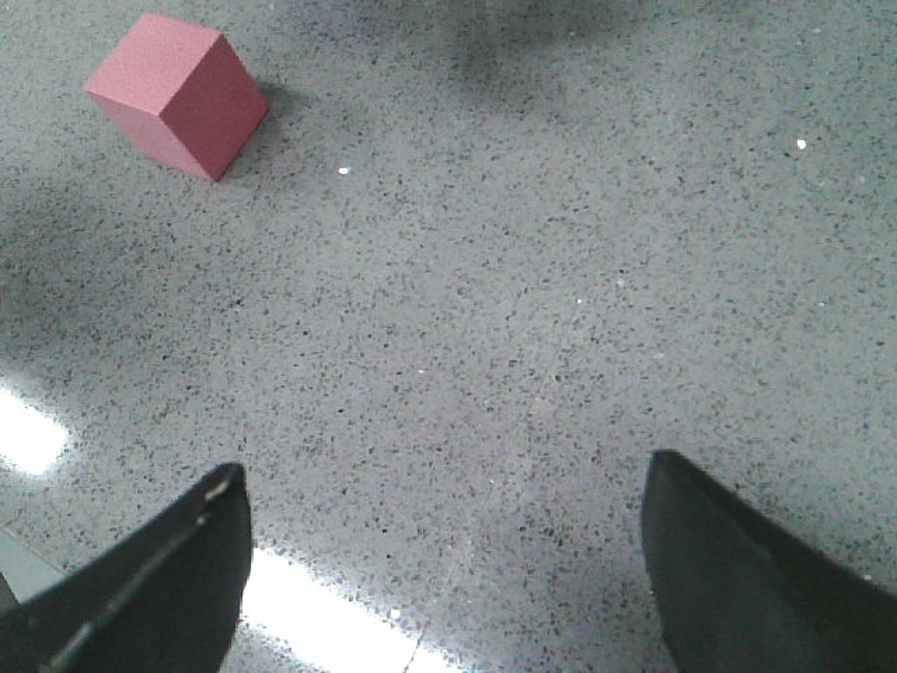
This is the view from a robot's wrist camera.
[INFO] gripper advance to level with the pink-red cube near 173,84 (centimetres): 28.2
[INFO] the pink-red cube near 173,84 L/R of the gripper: left
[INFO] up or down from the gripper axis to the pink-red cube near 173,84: up
